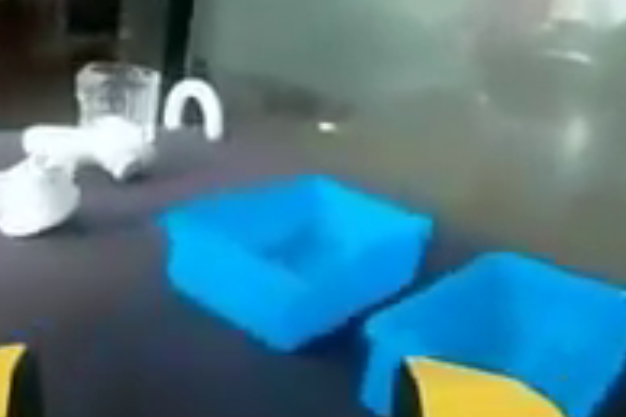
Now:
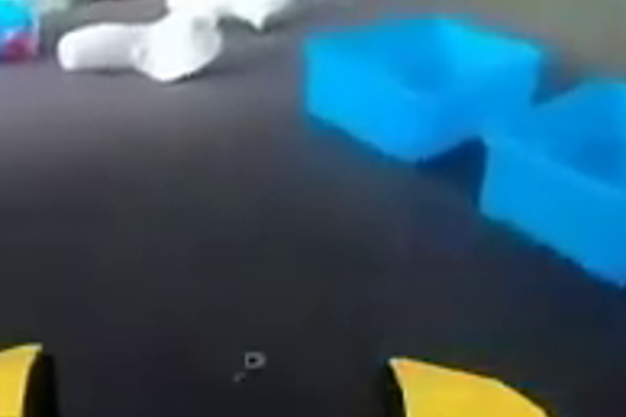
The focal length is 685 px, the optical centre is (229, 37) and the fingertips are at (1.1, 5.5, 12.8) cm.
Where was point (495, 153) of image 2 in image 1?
[379, 343]
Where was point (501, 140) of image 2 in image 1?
[386, 327]
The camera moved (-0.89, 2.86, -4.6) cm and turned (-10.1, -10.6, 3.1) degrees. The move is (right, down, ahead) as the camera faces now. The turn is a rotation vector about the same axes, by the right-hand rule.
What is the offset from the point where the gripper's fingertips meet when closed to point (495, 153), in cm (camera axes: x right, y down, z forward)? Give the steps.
Match in image 1: (379, 343)
Lens distortion: too large to triangulate
Estimated depth: about 35.6 cm
Right of the camera: about 14.7 cm
Down from the camera: about 6.4 cm
Offset = (right, down, depth) - fingertips = (14.7, 6.4, 35.6) - (1.1, 5.5, 12.8) = (13.6, 0.9, 22.8) cm
Would closing now pinch that exact spot? no
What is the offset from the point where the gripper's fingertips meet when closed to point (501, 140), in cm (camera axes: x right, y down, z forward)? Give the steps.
Match in image 1: (386, 327)
Lens distortion: too large to triangulate
Estimated depth: about 35.3 cm
Right of the camera: about 14.9 cm
Down from the camera: about 5.6 cm
Offset = (right, down, depth) - fingertips = (14.9, 5.6, 35.3) - (1.1, 5.5, 12.8) = (13.8, 0.1, 22.5) cm
Would closing now pinch that exact spot? no
